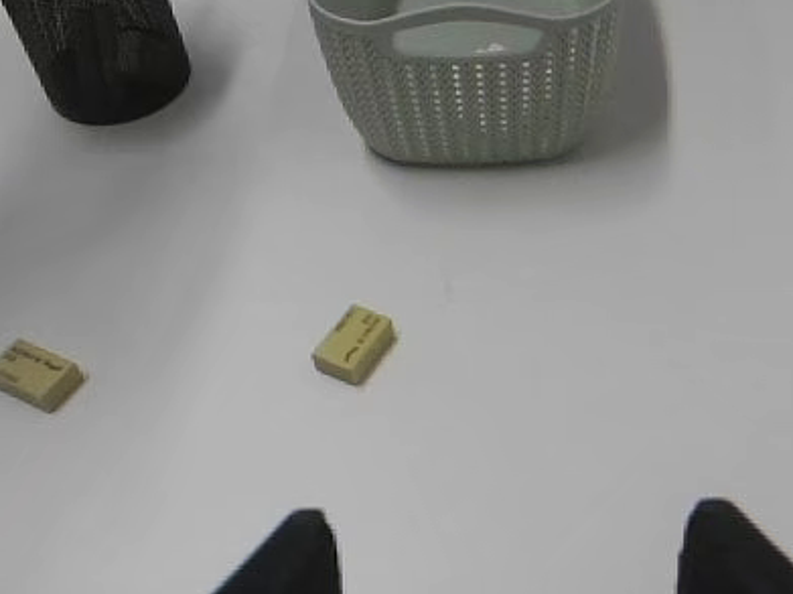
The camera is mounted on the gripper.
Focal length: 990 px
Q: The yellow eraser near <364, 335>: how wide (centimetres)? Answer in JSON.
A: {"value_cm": 3.2}
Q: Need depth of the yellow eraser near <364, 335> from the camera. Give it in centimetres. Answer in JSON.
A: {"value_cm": 41.3}
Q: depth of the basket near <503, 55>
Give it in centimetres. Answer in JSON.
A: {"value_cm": 43.0}
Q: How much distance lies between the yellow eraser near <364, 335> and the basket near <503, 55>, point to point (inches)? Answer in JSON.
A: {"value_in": 5.3}
